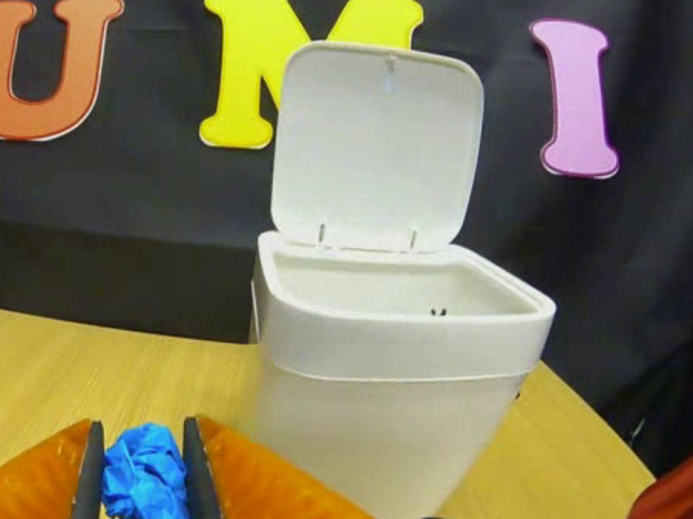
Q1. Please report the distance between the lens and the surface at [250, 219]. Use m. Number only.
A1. 0.723

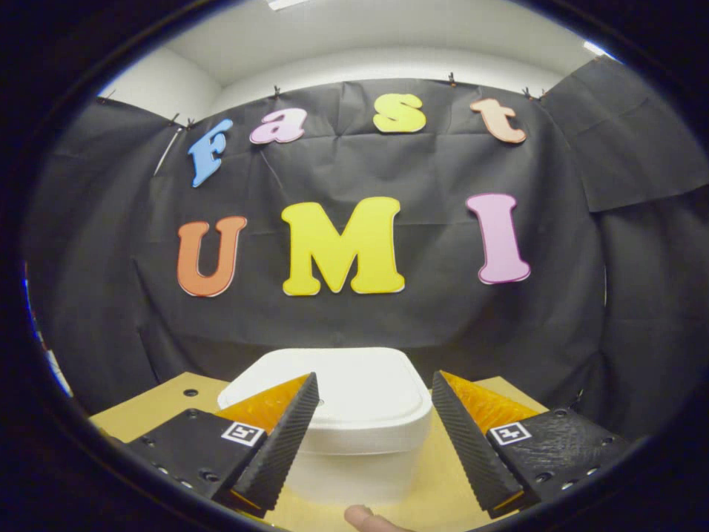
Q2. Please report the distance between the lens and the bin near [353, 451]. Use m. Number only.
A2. 0.144

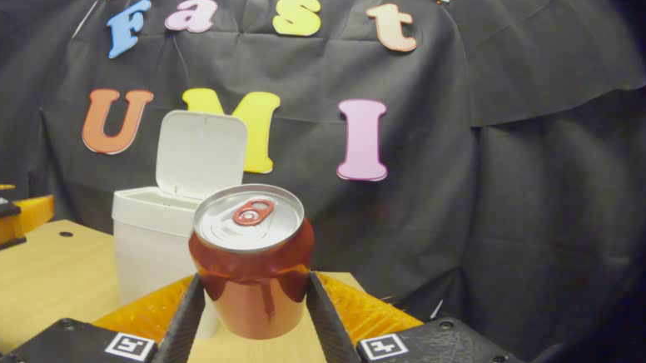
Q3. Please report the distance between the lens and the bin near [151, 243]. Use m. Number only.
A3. 0.333

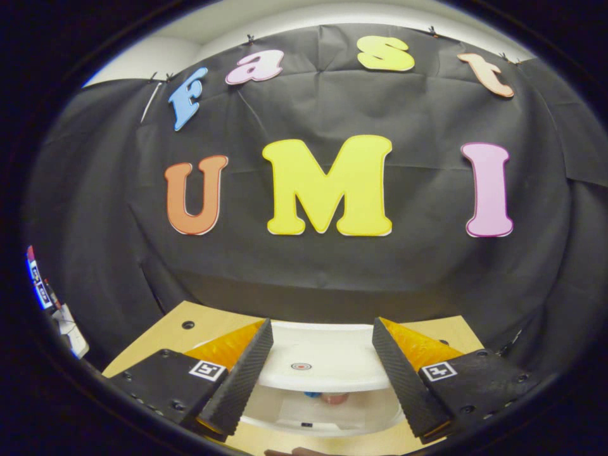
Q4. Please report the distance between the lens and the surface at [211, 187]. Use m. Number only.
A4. 0.621

